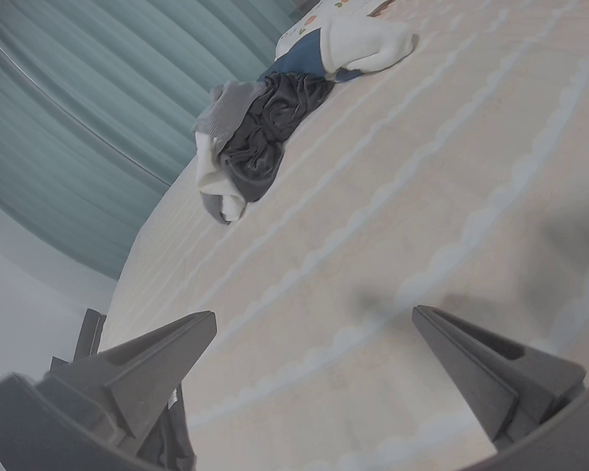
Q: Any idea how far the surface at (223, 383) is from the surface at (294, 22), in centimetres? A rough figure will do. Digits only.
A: 174
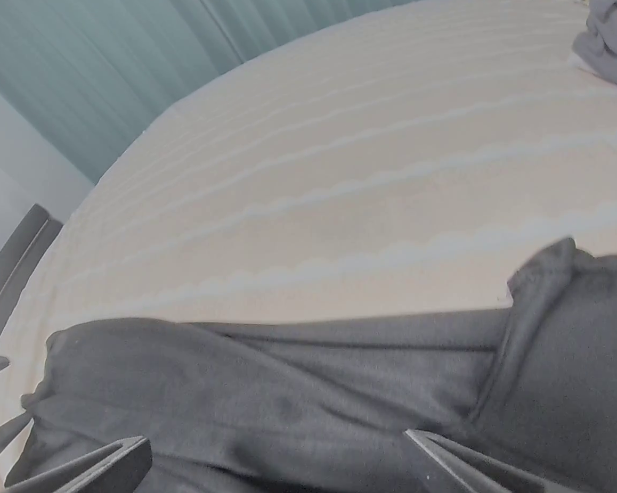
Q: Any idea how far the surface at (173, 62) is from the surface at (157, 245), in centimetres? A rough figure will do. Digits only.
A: 158
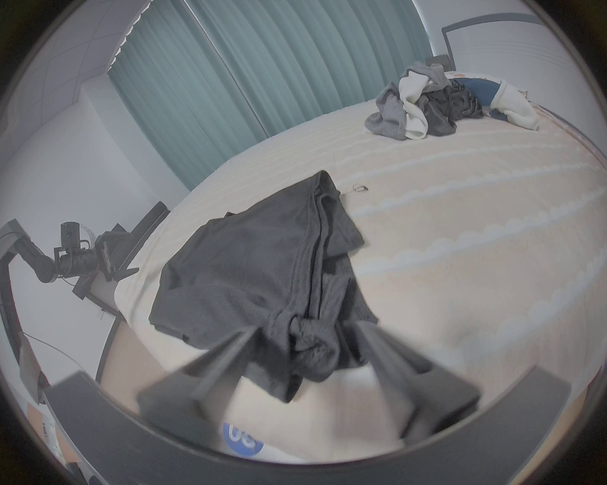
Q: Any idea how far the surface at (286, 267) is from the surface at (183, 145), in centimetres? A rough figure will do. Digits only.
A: 247
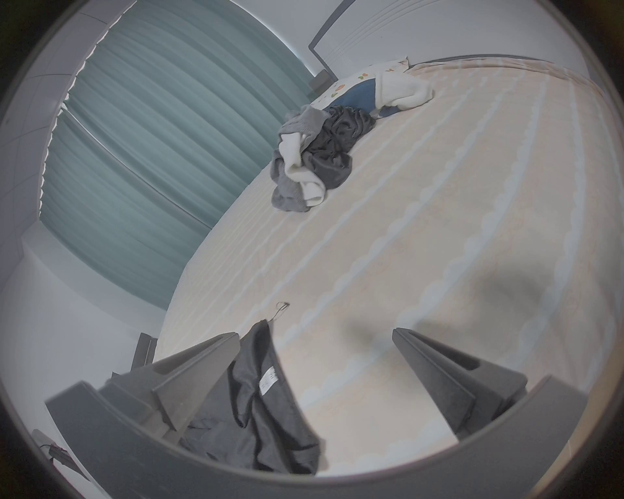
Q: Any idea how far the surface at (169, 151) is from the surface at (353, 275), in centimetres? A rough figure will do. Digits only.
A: 177
